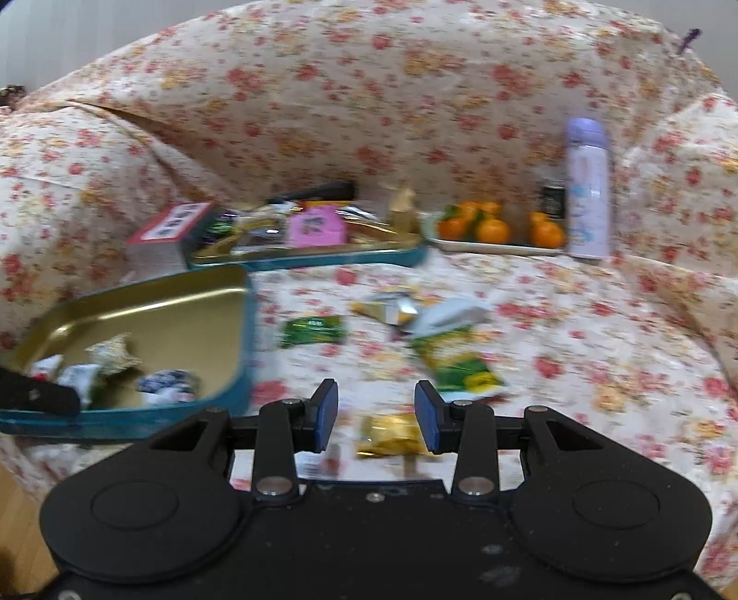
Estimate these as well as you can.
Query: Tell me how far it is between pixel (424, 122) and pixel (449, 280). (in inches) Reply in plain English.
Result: Measured in 3D, the distance from pixel (424, 122) to pixel (449, 280) is 9.8 in.
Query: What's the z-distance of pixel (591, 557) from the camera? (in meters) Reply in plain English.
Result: From the viewpoint of this photo, pixel (591, 557) is 0.034 m away.
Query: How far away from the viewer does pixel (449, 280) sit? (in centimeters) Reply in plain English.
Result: The depth of pixel (449, 280) is 35.9 cm.
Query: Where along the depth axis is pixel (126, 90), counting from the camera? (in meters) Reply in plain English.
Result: Pixel (126, 90) appears at a camera distance of 0.375 m.
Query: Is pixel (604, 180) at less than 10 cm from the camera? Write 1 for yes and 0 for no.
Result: 0
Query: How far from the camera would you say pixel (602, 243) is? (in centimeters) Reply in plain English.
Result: In this image, the depth of pixel (602, 243) is roughly 37.6 cm.
